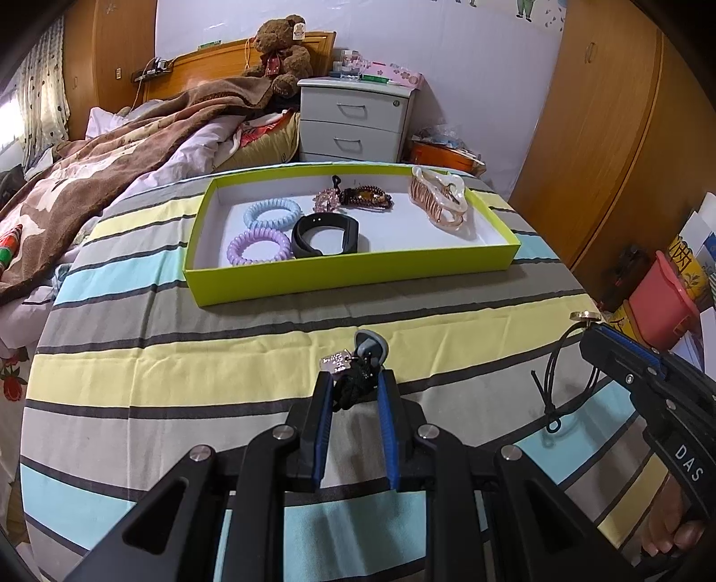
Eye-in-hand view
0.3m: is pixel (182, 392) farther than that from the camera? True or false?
false
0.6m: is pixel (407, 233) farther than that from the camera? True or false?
false
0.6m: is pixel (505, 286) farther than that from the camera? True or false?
false
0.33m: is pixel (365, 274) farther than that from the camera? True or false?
false
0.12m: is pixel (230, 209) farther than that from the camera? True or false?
true
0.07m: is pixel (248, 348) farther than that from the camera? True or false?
true
